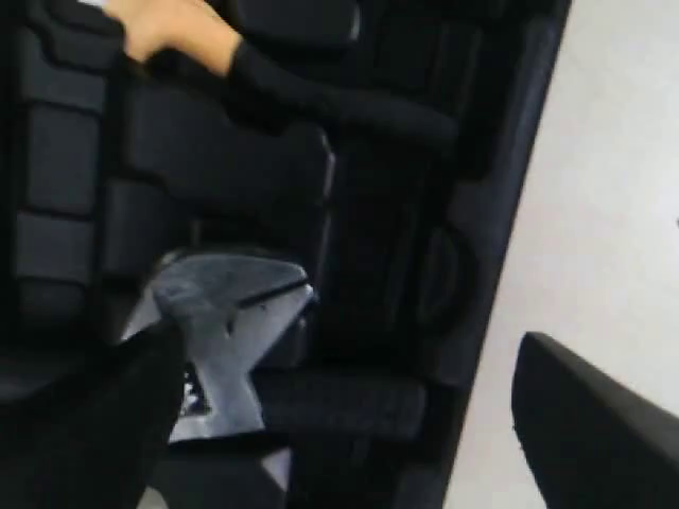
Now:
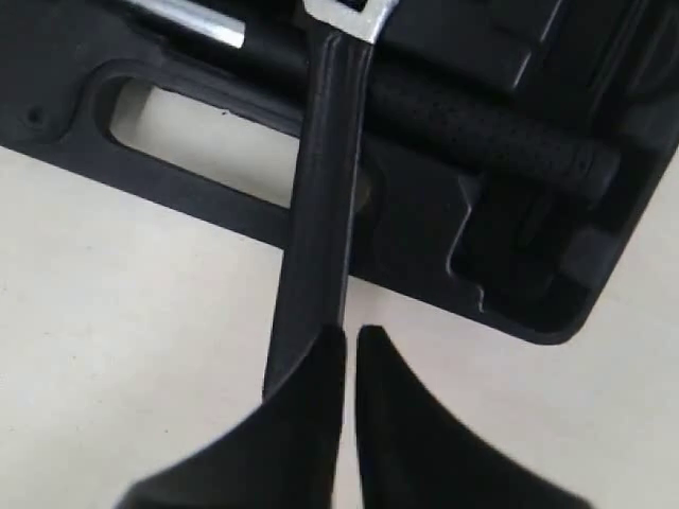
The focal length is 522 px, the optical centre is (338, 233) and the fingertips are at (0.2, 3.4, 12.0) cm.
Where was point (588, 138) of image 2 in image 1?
[389, 379]
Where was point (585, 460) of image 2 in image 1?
out of view
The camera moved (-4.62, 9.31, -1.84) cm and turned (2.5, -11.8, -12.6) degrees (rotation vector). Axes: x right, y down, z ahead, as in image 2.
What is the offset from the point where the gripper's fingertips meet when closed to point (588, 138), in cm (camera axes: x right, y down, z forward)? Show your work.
Same point in image 1: (389, 379)
Lens distortion: small
Without the rotation = (389, 379) rotated by (-2.5, 11.8, 12.6) degrees = (464, 430)
Disparity in y = 430 - 138 = 292 px
Pixels from centre = 430 - 233 = 197 px
Depth = (focal length * move down - pixels from centre * move ahead) / disparity = (522 * 9.31 - 197 * (-1.84)) / 292 = (4859.82 - (-362.48)) / 292 = 5222.3 / 292 = 17.9 cm
Right of the camera = (x - centre x) * depth / focal length = (588 - 338) * 17.9 / 522 = 8.6 cm
Down from the camera = (y - centre y) * depth / focal length = (138 - 233) * 17.9 / 522 = -3.3 cm
Offset = (right, down, depth) - fingertips = (8.6, -3.3, 17.9) - (0.2, 3.4, 12.0) = (8.4, -6.7, 5.9) cm
Is that point where the fingertips would close? no
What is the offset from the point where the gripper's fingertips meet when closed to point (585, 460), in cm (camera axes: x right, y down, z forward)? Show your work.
Same point in image 1: out of view, so can't triangulate
Depth: about 23.1 cm
Right of the camera = (x - centre x) * depth / focal length = (585 - 338) * 23.1 / 522 = 10.9 cm
Down from the camera = (y - centre y) * depth / focal length = (460 - 233) * 23.1 / 522 = 10.0 cm
Offset = (right, down, depth) - fingertips = (10.9, 10.0, 23.1) - (0.2, 3.4, 12.0) = (10.7, 6.6, 11.1) cm
Is that point where the fingertips would close? no
